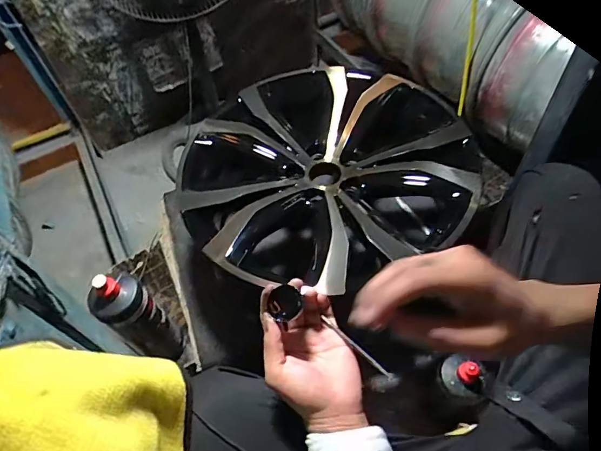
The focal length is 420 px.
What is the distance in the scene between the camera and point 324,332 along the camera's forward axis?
478 millimetres

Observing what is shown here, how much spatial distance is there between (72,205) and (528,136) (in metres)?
1.283

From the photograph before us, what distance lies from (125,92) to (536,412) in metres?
1.328

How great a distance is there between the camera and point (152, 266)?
945 millimetres

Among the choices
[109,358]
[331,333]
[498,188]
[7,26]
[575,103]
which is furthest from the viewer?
[7,26]

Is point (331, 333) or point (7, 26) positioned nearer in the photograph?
point (331, 333)

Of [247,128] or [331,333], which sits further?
[247,128]

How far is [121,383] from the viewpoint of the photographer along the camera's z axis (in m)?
0.301

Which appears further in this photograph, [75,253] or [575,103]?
[75,253]

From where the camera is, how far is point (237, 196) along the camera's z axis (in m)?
0.730

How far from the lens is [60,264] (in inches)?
42.66

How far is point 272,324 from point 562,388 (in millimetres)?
345

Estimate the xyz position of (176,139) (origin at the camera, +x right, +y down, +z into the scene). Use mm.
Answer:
(-405, -280, 1389)

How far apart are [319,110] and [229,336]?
50.9 cm

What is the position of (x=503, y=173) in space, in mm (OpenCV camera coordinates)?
(460, -117, 963)

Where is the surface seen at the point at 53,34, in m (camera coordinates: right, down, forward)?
(-0.653, -0.505, 1.125)

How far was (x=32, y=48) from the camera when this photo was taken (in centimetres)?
112.5

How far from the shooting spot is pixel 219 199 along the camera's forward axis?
73.6 centimetres

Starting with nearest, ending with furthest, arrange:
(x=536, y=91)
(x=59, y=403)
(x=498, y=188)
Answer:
(x=59, y=403) → (x=536, y=91) → (x=498, y=188)

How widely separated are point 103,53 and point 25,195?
0.482 meters

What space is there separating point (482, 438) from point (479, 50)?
0.714 m

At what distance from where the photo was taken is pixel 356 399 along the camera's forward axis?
42.7cm

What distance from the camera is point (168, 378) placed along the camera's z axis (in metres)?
0.333
